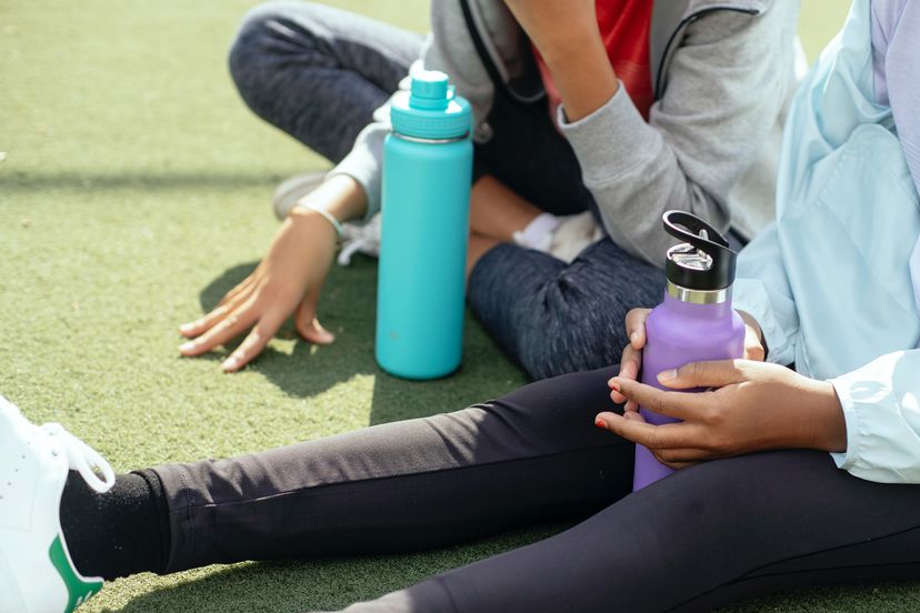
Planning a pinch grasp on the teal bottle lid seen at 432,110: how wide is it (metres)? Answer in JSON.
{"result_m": 0.07}
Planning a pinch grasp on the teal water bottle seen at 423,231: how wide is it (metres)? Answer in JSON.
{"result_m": 0.07}
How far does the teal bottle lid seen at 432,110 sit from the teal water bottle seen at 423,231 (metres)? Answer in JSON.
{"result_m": 0.11}
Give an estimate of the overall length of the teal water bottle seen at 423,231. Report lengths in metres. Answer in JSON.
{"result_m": 0.27}
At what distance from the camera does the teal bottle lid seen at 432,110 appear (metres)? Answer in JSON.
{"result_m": 1.58}
